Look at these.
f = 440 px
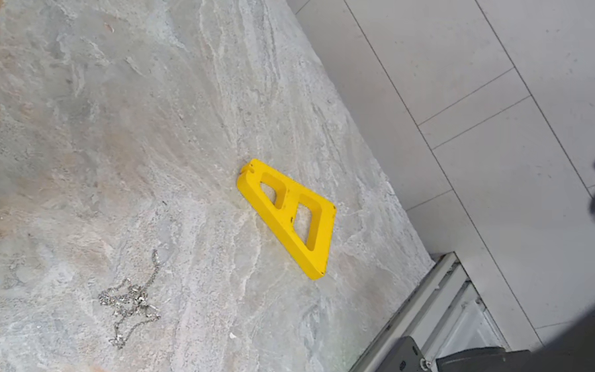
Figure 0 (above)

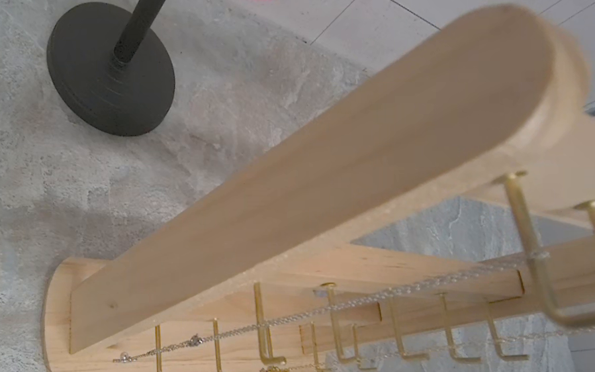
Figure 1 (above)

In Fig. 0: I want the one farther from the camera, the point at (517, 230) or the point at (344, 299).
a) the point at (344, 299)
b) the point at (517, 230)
b)
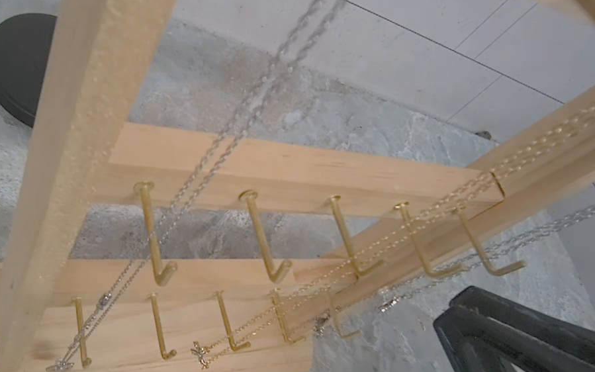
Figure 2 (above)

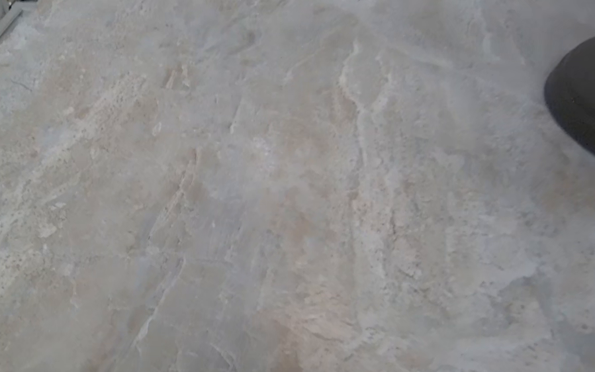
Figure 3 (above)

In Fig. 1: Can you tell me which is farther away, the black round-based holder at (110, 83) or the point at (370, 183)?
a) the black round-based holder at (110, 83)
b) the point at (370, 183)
a)
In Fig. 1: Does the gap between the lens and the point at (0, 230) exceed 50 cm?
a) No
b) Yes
a)
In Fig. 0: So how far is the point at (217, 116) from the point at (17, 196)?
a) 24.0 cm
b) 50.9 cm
a)
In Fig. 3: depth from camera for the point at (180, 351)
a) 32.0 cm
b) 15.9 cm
b)
